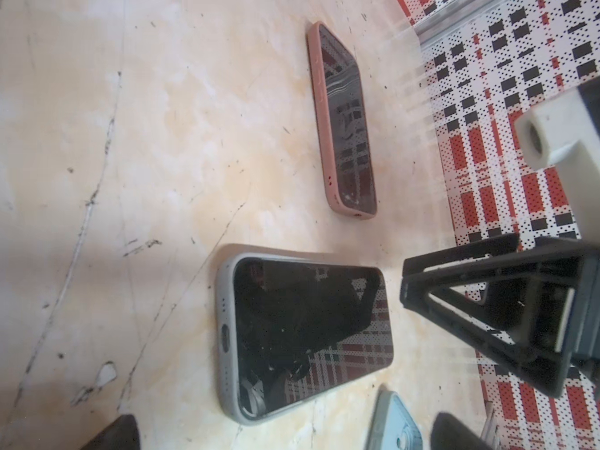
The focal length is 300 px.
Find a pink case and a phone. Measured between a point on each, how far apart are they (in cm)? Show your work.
Pink case: at (315, 50), depth ≈ 23.9 cm
Phone: at (336, 79), depth ≈ 25.1 cm
Difference across the image ≈ 2.4 cm
Depth difference = 25.1 − 23.9 = 1.2 cm
Total distance = √(difference across the image² + depth difference²) = √(2.4² + 1.2²) = 2.7 cm
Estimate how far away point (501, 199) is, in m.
0.581
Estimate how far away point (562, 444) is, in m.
0.533
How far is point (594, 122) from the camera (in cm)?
14.9
